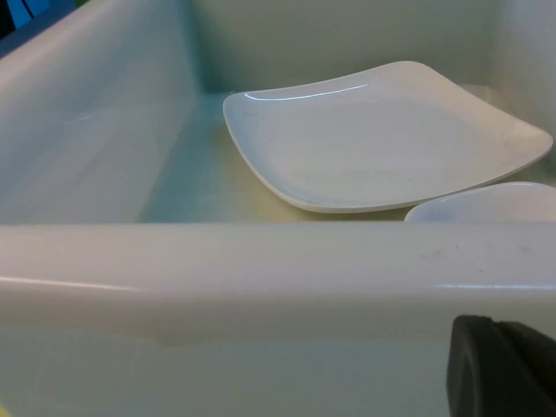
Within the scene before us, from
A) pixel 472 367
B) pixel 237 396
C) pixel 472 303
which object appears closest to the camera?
pixel 472 367

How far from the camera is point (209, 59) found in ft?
1.929

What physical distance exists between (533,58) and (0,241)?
45.8cm

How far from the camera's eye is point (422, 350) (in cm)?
12.7

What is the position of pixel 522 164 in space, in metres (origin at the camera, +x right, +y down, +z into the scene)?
(0.190, -0.034, 0.401)

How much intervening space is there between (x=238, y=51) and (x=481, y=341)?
0.539 meters

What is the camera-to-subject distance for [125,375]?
156 mm

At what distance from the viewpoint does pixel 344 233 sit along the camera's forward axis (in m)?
0.132

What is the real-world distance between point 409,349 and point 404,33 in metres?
0.492

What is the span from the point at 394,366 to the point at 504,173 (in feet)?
1.010

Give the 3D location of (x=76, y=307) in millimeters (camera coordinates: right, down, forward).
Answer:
(-50, 25, 133)

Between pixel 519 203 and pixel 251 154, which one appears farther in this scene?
pixel 251 154

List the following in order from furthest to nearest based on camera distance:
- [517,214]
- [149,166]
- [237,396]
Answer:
[149,166] → [517,214] → [237,396]

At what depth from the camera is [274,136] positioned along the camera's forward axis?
470mm

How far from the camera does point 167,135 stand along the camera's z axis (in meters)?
0.482

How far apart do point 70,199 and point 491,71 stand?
450 millimetres

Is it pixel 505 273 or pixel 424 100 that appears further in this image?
pixel 424 100

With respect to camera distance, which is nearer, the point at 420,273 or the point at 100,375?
the point at 420,273

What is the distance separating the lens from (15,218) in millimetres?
254

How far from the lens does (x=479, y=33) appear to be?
54.3 centimetres

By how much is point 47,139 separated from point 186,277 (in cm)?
19.5

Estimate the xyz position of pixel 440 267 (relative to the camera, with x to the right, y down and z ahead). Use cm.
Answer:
(3.7, 1.4, 11.9)

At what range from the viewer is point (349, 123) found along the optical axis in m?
0.488
